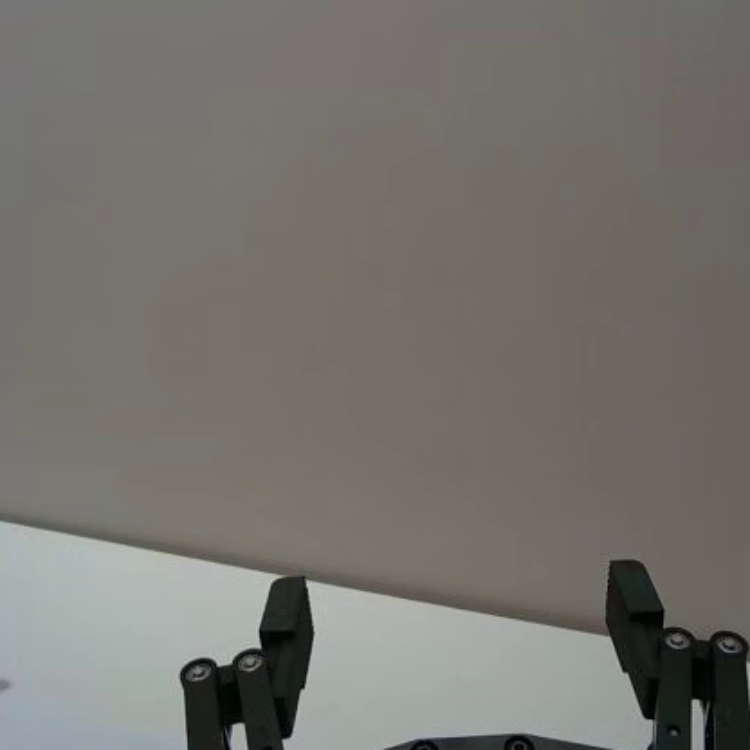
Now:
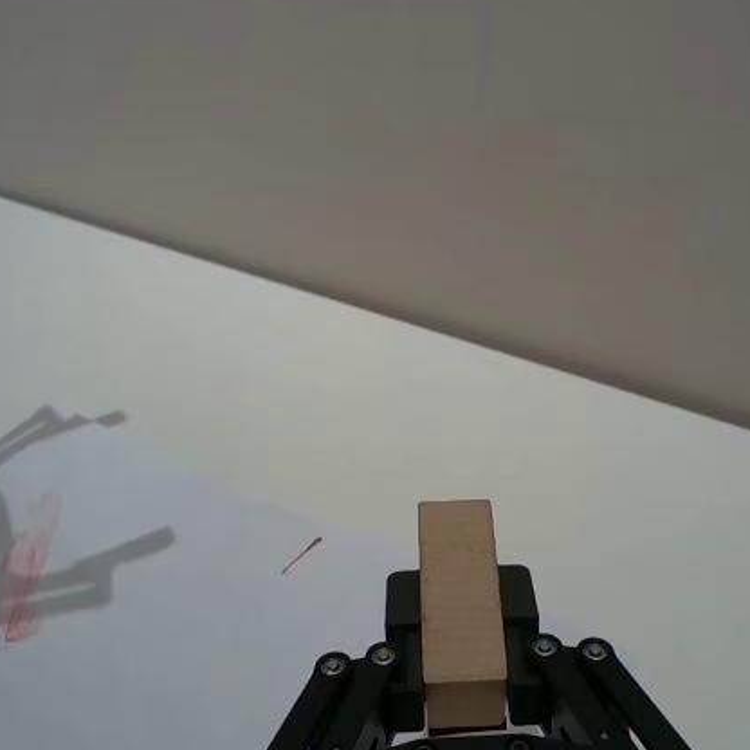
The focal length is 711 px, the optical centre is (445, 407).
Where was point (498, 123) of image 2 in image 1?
[317, 425]
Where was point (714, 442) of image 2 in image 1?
[499, 638]
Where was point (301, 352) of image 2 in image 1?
[169, 608]
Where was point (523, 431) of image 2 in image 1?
[356, 650]
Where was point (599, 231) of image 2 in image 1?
[396, 493]
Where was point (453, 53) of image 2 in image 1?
[282, 382]
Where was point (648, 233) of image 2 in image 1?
[429, 492]
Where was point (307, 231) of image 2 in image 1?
[168, 508]
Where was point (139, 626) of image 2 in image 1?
out of view
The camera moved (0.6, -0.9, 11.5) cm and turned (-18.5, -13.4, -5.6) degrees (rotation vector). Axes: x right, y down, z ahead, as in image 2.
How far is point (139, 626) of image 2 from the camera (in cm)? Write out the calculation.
In image 1: out of view, so can't triangulate
Estimated depth ~ 24.9 cm
